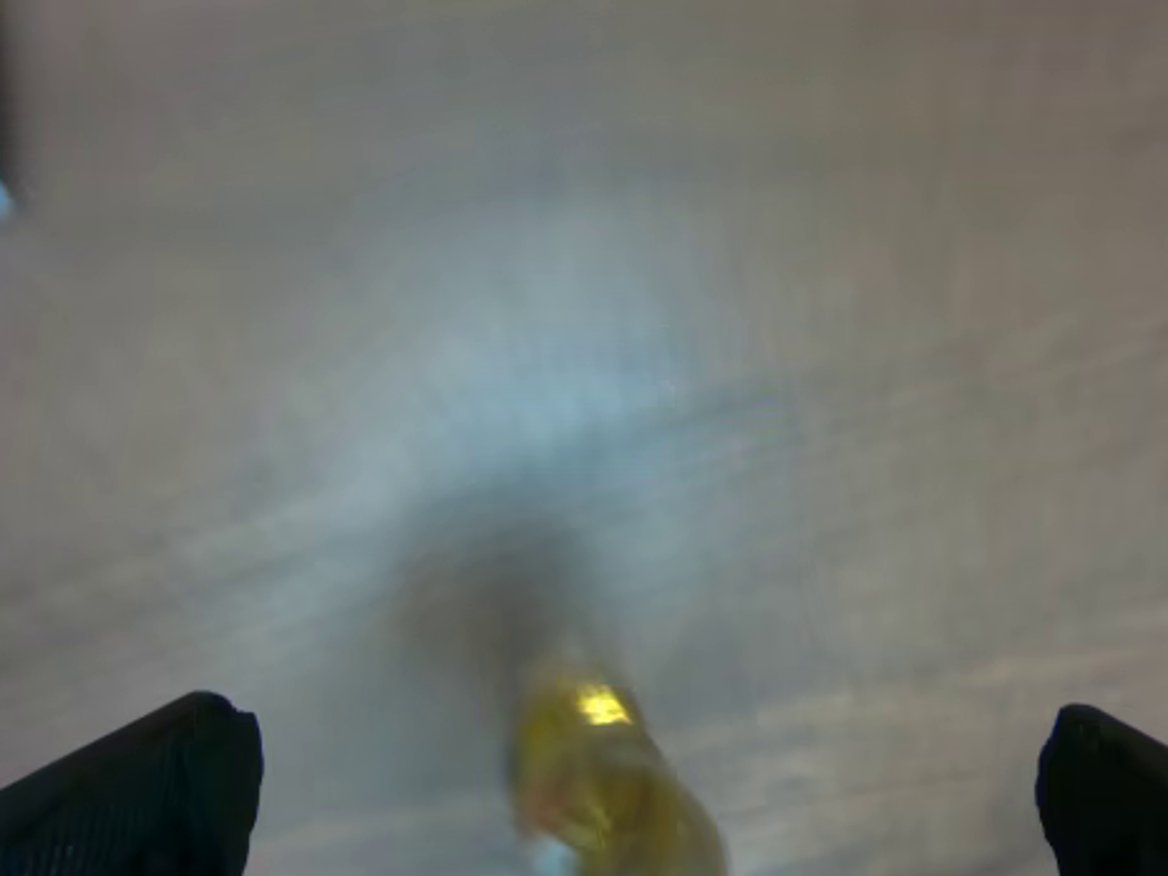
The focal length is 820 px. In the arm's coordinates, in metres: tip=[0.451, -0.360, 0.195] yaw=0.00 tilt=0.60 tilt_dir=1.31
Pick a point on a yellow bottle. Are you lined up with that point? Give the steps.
Yellow bottle: pixel (623, 842)
Going straight down, the gripper lands at: (537, 613)
Offset right in the picture ≈ 0.032 m
Offset up in the picture ≈ -0.079 m
Picture right, in the arm's axes = (cos(yaw), sin(yaw)) = (cos(0.00), sin(0.00)) = (1.000, 0.000)
Picture up, in the arm's axes = (-sin(yaw), cos(yaw)) = (0.000, 1.000)
Move = offset right · picture right + offset up · picture up = 0.032 · (1.000, 0.000) + (-0.079) · (0.000, 1.000) = (0.032, -0.079) m
Goal = tip + move = (0.451, -0.360) + (0.032, -0.079) = (0.483, -0.439) m
Distance to move = √(0.032² + (-0.079)²) = 0.085 m
Lined up (within 0.02 m)? 0.085 ≥ 0.02, so no
